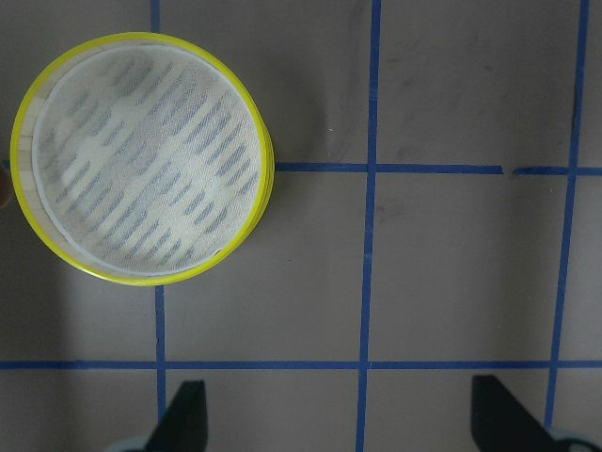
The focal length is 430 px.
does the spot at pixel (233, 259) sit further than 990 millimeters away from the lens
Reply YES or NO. NO.
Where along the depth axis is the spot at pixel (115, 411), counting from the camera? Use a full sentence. The distance between the lens and the spot at pixel (115, 411) is 526 millimeters.
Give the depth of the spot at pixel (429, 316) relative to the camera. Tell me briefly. The depth at the spot at pixel (429, 316) is 524 millimeters.
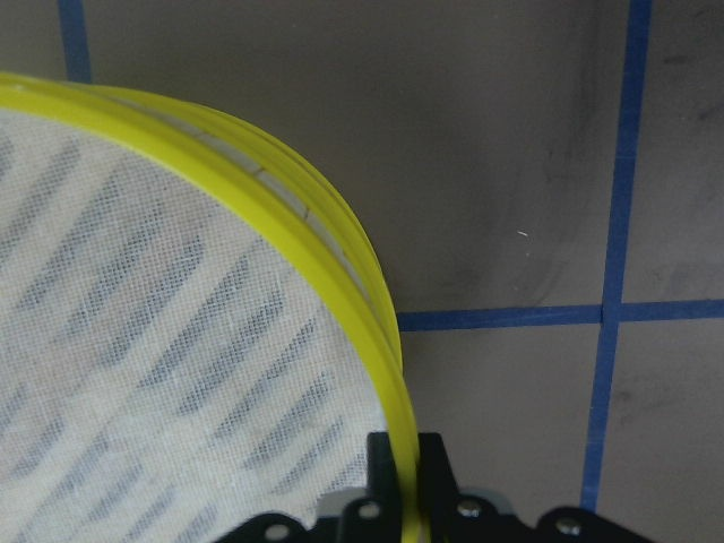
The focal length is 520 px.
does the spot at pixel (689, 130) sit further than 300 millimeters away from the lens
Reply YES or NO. NO.
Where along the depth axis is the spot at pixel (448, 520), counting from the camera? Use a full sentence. The distance between the lens and the spot at pixel (448, 520) is 110 millimeters.
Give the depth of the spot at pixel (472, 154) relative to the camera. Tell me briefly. The depth at the spot at pixel (472, 154) is 238 millimeters.
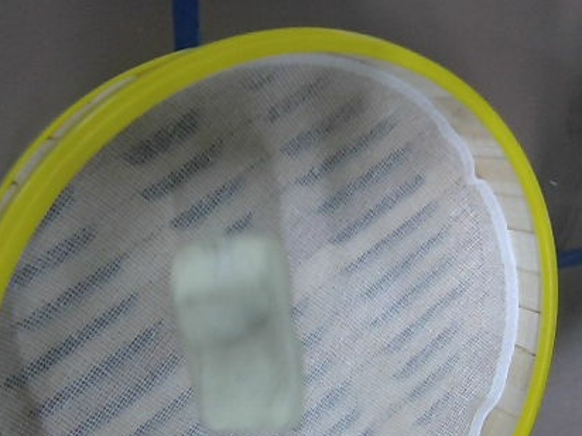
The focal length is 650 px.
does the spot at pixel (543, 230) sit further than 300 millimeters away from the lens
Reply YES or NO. NO.
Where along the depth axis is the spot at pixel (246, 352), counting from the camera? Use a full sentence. The distance between the lens and the spot at pixel (246, 352) is 246 millimeters.
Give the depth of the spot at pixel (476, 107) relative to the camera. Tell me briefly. The depth at the spot at pixel (476, 107) is 238 millimeters.
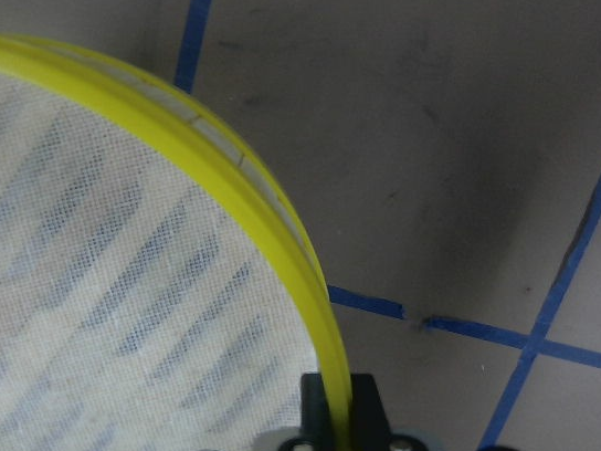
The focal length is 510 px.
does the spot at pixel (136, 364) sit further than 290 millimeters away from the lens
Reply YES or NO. NO.
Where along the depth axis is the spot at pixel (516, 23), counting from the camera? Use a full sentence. The distance between the lens and the spot at pixel (516, 23) is 256 millimeters.
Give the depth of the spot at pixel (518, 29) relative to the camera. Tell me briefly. The depth at the spot at pixel (518, 29) is 257 millimeters.
